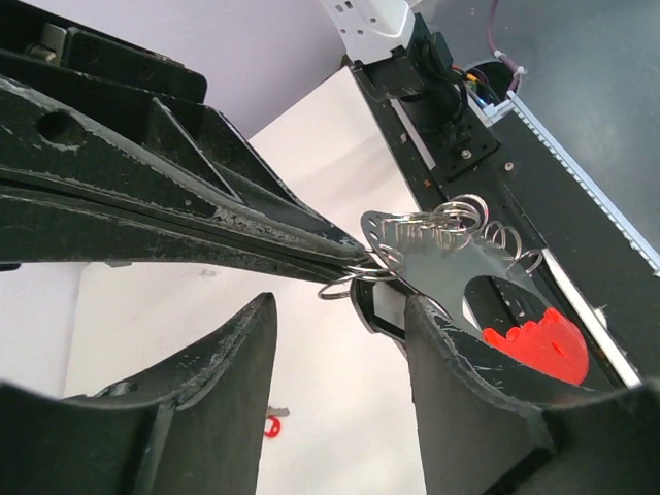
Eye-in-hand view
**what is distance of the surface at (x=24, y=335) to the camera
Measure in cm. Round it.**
The surface at (x=24, y=335) sits about 80cm away.

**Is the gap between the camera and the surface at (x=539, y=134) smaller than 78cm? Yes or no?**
yes

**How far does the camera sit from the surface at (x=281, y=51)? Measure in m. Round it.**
Its depth is about 0.77m.

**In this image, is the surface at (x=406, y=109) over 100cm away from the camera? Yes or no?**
no

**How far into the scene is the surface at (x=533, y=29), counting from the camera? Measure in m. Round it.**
Approximately 0.54m.

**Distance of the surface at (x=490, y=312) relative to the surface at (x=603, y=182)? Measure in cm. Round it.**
I get 16cm.

